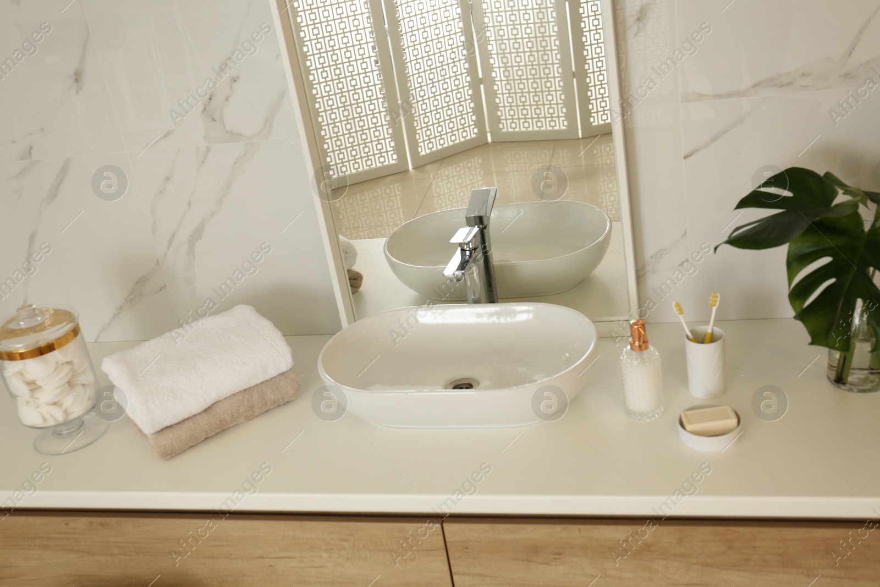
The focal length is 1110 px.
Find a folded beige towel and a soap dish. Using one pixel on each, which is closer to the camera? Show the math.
Folded beige towel: pixel (224, 415), depth ≈ 201.9 cm
Soap dish: pixel (709, 440), depth ≈ 177.9 cm
Compare the depths: 177.9 < 201.9
Closer: soap dish
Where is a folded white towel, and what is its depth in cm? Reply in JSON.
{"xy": [196, 365], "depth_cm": 202.8}
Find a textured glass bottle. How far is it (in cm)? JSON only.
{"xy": [642, 376], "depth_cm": 185.7}
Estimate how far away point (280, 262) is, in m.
2.306
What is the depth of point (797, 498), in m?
1.676
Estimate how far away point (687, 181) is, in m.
2.021
